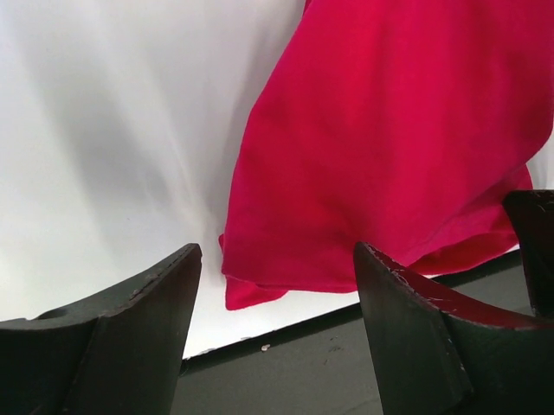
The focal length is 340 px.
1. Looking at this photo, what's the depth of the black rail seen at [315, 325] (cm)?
Roughly 20.5 centimetres
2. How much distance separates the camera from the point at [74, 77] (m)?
Roughly 0.141 metres
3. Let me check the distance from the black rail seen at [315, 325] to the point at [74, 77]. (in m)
Roughly 0.178 metres
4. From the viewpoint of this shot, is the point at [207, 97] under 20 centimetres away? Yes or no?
Yes
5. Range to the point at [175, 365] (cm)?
Roughly 11.4 centimetres
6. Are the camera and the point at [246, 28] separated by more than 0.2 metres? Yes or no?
No
